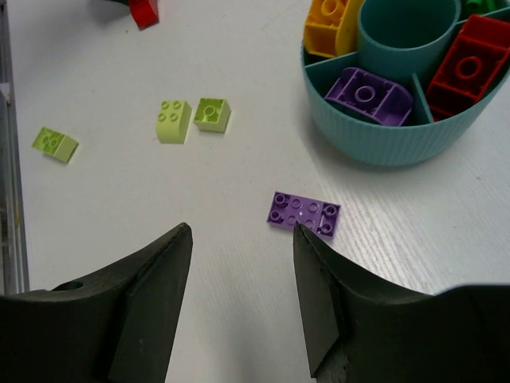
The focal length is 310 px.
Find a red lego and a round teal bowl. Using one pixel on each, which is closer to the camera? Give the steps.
Red lego: pixel (479, 52), depth ≈ 20.1 cm
Round teal bowl: pixel (374, 144), depth ≈ 23.7 cm
Compare the depths: 20.1 < 23.7
Closer: red lego
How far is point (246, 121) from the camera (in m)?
0.356
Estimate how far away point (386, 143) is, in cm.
23.2
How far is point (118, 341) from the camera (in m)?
0.070
